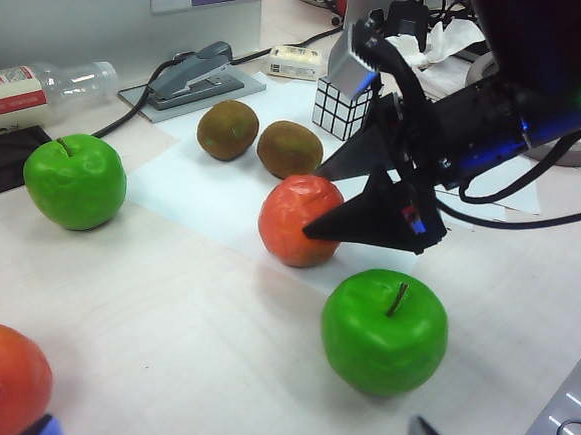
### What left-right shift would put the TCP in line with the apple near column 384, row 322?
Best guess: 7 cm to the right.

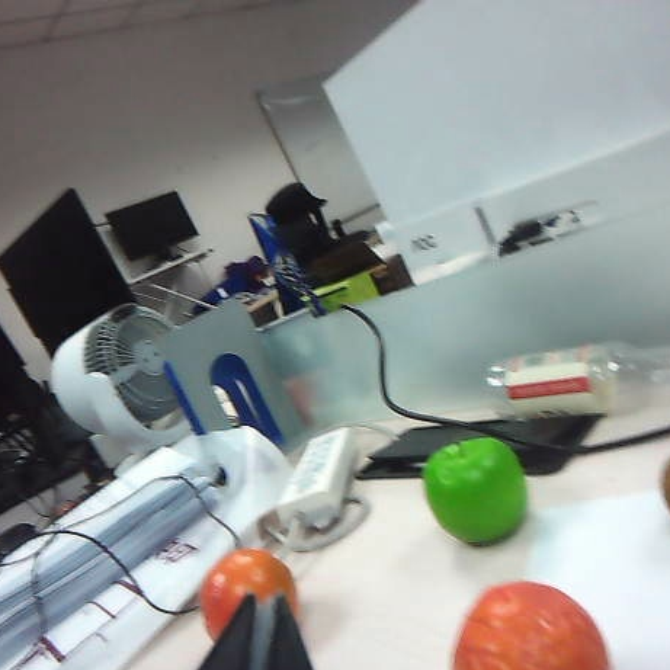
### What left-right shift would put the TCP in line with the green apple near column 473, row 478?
Best guess: 11 cm to the right.

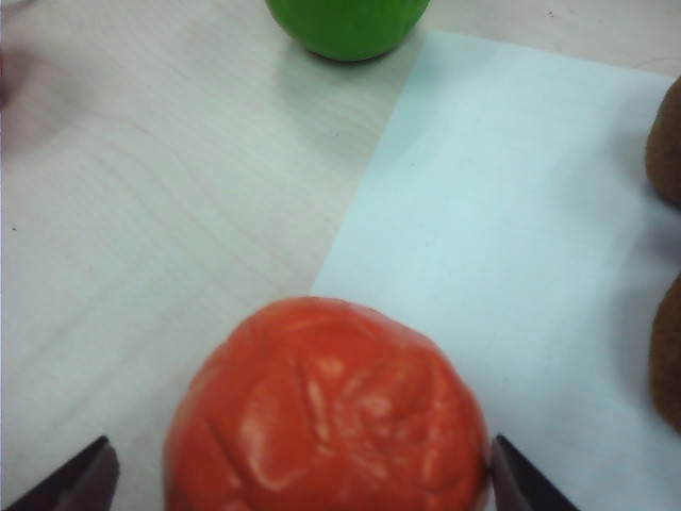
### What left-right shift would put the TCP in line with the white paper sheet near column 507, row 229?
Best guess: 7 cm to the right.

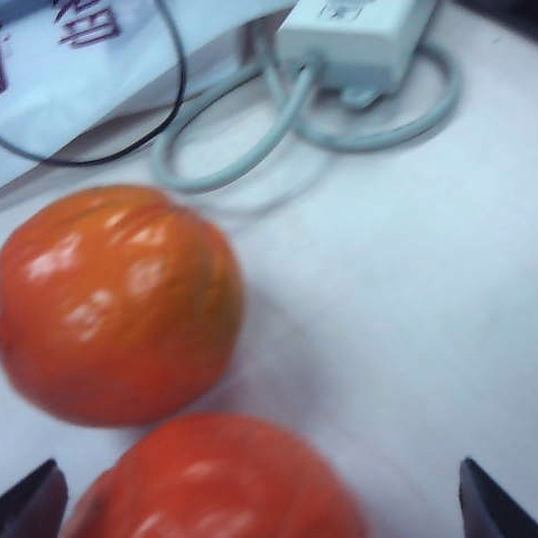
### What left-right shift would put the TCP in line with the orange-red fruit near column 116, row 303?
Best guess: 4 cm to the left.

